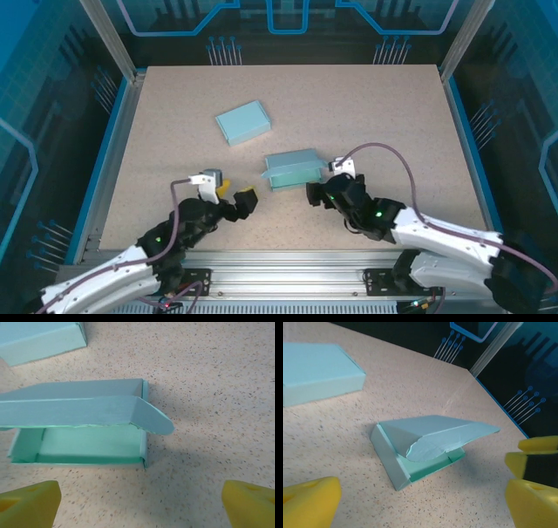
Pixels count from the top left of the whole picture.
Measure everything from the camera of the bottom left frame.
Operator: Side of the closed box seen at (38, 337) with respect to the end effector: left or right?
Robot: Left.
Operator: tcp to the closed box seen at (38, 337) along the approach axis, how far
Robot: 25.0cm.
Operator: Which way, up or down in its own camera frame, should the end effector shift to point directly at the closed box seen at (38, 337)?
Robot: Up.
